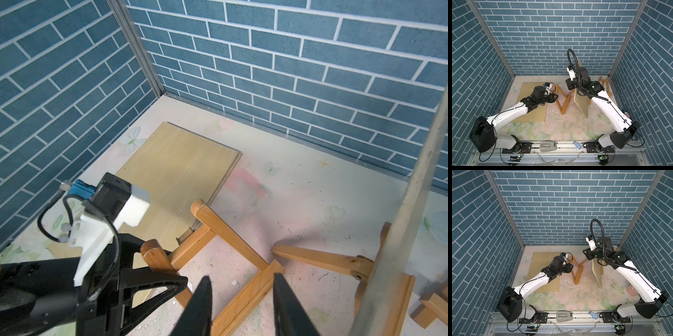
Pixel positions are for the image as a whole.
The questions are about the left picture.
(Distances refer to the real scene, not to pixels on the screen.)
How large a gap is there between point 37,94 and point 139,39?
32.7 cm

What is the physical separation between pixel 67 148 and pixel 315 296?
0.77 m

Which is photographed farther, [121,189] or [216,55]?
[216,55]

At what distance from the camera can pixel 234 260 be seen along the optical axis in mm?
429

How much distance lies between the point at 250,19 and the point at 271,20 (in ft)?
0.17

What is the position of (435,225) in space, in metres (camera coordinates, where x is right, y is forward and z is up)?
(0.484, 0.391, -0.122)

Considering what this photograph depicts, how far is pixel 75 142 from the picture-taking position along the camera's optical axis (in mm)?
623

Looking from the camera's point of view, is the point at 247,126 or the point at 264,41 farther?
the point at 247,126

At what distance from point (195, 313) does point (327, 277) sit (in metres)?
0.42

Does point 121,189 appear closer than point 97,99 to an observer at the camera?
Yes

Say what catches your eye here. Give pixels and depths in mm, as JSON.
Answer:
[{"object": "hinged wooden strut", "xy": [315, 258], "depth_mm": 293}]

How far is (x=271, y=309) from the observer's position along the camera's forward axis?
1.201ft

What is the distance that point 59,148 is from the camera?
596mm

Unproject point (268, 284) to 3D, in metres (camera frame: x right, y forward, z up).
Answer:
(0.084, 0.339, -0.201)

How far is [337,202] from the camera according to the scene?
458mm

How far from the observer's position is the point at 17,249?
1.752ft

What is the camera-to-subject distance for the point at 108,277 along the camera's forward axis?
0.19m

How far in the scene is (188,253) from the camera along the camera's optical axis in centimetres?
24.1
